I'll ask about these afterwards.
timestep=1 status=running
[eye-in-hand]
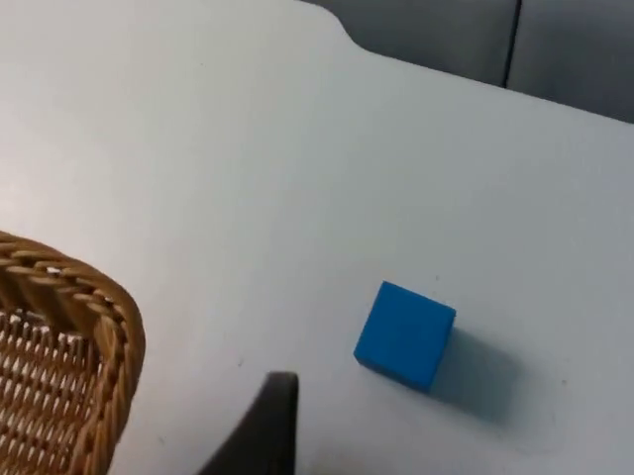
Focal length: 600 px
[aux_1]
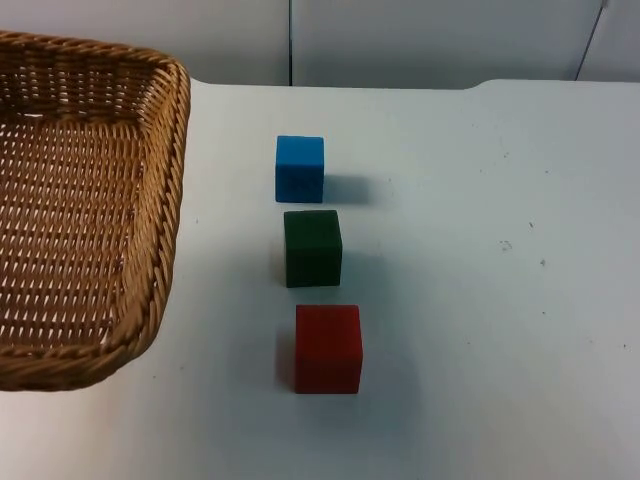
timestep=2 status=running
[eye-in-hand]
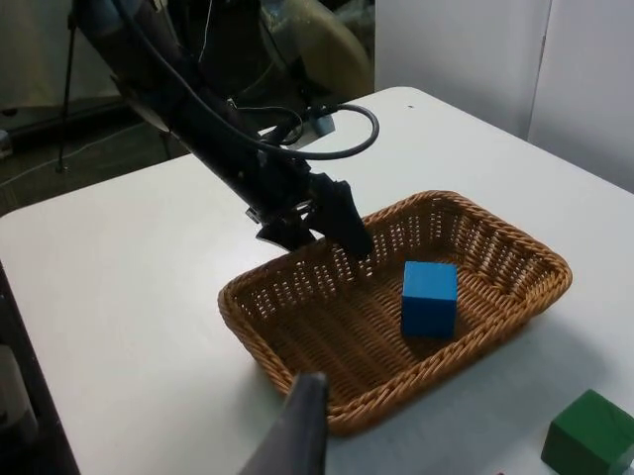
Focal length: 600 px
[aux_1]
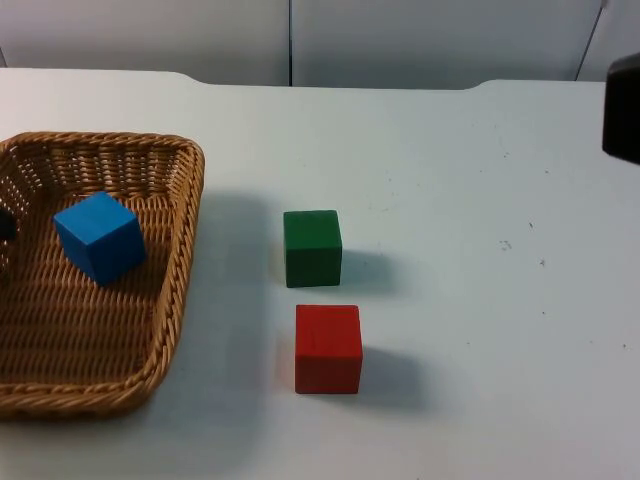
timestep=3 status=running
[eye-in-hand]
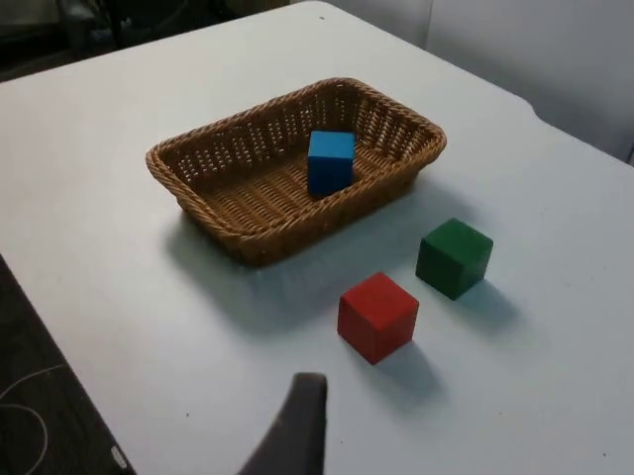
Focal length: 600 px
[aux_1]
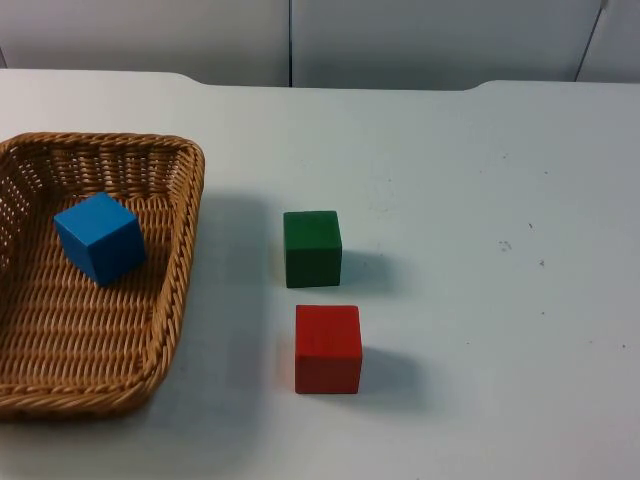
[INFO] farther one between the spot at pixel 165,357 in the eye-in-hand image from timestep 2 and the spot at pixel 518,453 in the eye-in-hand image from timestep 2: the spot at pixel 165,357 in the eye-in-hand image from timestep 2
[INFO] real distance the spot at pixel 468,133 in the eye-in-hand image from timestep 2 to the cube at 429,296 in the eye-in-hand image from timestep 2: 455 millimetres
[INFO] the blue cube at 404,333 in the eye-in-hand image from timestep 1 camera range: 357 millimetres
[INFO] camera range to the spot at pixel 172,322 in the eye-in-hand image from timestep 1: 438 millimetres
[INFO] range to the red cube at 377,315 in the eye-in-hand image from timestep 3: 499 millimetres
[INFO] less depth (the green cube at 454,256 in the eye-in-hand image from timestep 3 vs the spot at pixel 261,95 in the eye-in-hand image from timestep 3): the green cube at 454,256 in the eye-in-hand image from timestep 3
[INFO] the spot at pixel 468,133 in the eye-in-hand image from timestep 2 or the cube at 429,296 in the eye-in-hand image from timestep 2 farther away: the spot at pixel 468,133 in the eye-in-hand image from timestep 2
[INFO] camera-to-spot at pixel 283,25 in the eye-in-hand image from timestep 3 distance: 1053 millimetres
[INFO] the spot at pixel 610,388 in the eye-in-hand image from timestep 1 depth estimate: 379 millimetres
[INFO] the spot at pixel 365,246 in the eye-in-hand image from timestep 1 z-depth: 435 millimetres
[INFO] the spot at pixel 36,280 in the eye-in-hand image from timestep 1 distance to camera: 282 millimetres
